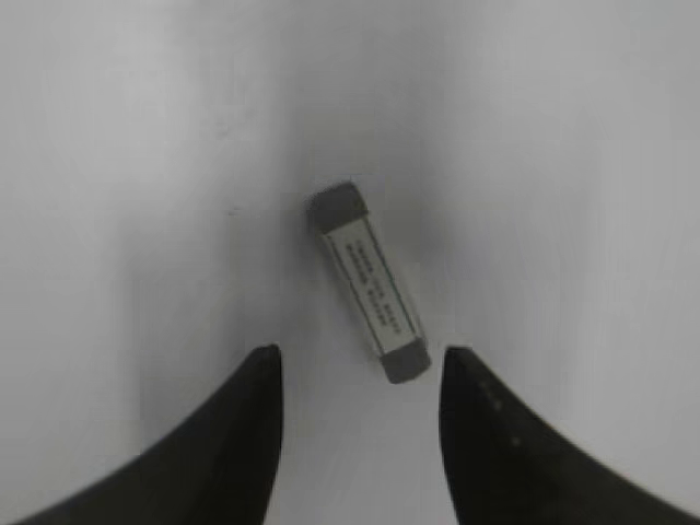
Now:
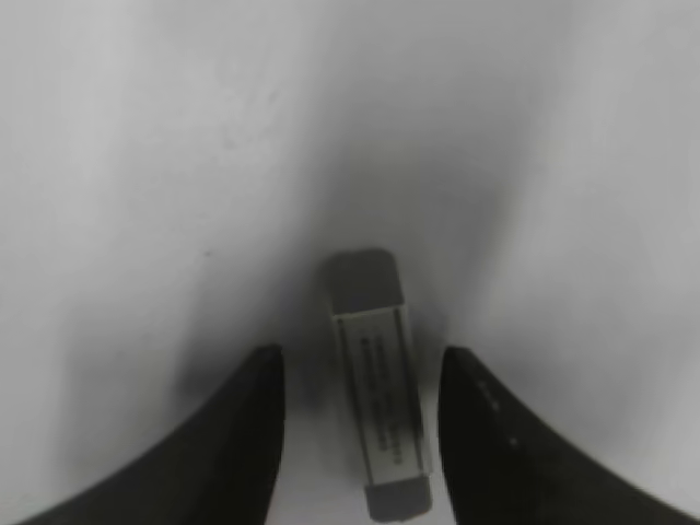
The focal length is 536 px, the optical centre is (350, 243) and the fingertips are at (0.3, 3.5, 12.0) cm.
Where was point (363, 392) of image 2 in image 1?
[358, 286]
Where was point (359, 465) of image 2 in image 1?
[370, 341]
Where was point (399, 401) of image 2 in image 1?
[385, 285]
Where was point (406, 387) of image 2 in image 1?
[387, 274]
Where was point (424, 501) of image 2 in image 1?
[425, 359]
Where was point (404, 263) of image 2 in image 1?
[363, 188]
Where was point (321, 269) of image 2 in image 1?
[307, 208]
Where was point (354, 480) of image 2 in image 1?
[370, 354]
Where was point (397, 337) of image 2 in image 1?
[371, 238]
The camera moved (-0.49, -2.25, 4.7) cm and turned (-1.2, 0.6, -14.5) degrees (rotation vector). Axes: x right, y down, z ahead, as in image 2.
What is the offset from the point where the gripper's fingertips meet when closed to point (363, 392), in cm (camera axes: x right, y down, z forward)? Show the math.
Same point in image 1: (358, 286)
Lens distortion: small
With the camera's turn undone = (358, 286) rotated by (1.2, -0.6, 14.5) degrees = (343, 275)
Shift in y = 275 - 392 = -117 px
Pixels from centre = 275 - 243 = 32 px
Depth = (focal length * move down - pixels from centre * move ahead) / shift = (536 * (-2.25) - 32 * 4.7) / (-117) = (-1206 - 150.4) / (-117) = -1356.4 / (-117) = 11.6 cm
Right of the camera = (x - centre x) * depth / focal length = (363 - 350) * 11.6 / 536 = 0.3 cm
Down from the camera = (y - centre y) * depth / focal length = (392 - 243) * 11.6 / 536 = 3.2 cm
Offset = (right, down, depth) - fingertips = (0.3, 3.2, 11.6) - (0.3, 3.5, 12.0) = (0.0, -0.3, -0.4) cm
Would the fingertips close on that exact spot? yes
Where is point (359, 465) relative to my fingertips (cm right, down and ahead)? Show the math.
Same point in image 1: (370, 341)
Lens distortion: small
With the camera's turn undone = (370, 341) rotated by (1.2, -0.6, 14.5) degrees = (341, 331)
Shift in y = 331 - 465 = -134 px
Pixels from centre = 331 - 243 = 88 px
Depth = (focal length * move down - pixels from centre * move ahead) / shift = (536 * (-2.25) - 88 * 4.7) / (-134) = (-1206 - 413.6) / (-134) = -1619.6 / (-134) = 12.1 cm
Right of the camera = (x - centre x) * depth / focal length = (359 - 350) * 12.1 / 536 = 0.2 cm
Down from the camera = (y - centre y) * depth / focal length = (465 - 243) * 12.1 / 536 = 5.0 cm
Offset = (right, down, depth) - fingertips = (0.2, 5.0, 12.1) - (0.3, 3.5, 12.0) = (-0.1, 1.5, 0.1) cm
Would the fingertips close on that exact spot? maybe
